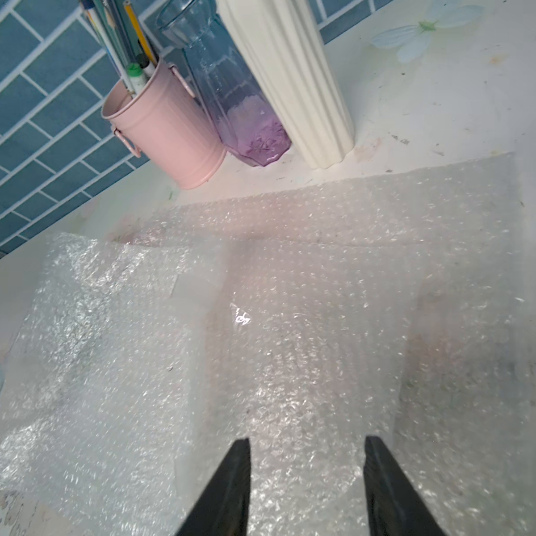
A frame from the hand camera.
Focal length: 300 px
If you numbered the white ribbed vase and the pink cup from left to right, which would get number 1: the pink cup or the white ribbed vase?
Answer: the pink cup
After a vertical cut through the gripper's center, which piece, right or left, should I keep to get rid of the pink cup?
Answer: right
Under the rule 'ignore the white ribbed vase unless it is the farther of it and the pink cup from the lens', is the white ribbed vase ignored?
Answer: yes
Someone ordered these by distance from the lens, farthest first: the pink cup, then the white ribbed vase. Is that wrong or correct?
Answer: correct
